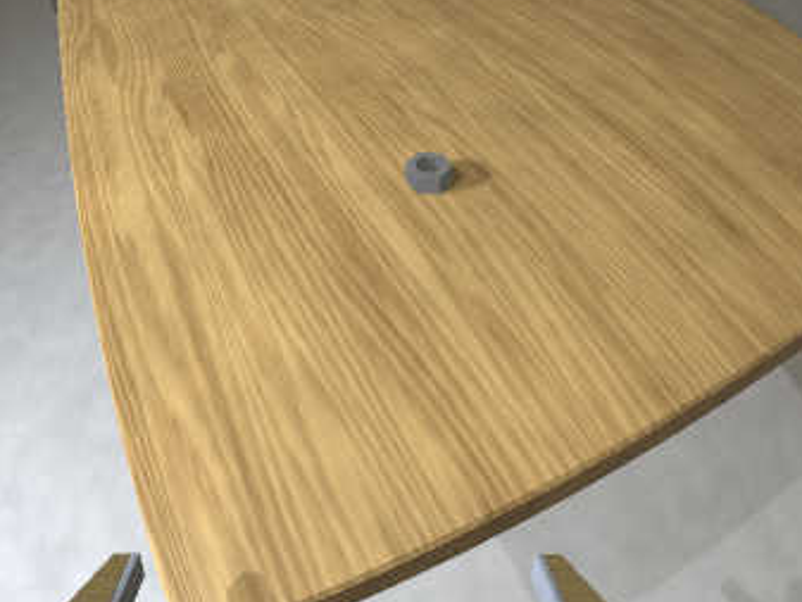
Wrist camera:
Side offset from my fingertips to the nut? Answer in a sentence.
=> Seen from the wrist camera, the nut is offset from the fingertips by 4.2 cm right.
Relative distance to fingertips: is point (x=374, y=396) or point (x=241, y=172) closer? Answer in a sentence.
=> Weighing point (x=374, y=396) against point (x=241, y=172), the one closer to the hand is point (x=374, y=396).
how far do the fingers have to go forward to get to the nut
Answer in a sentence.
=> The along-axis distance from the fingertips to the nut works out to 15.8 cm.
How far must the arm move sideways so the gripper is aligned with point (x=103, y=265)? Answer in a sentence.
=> The left/right displacement of point (x=103, y=265) relative to the tool tip is 11.2 cm left.
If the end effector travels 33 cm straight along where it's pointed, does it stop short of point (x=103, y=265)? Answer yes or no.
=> No
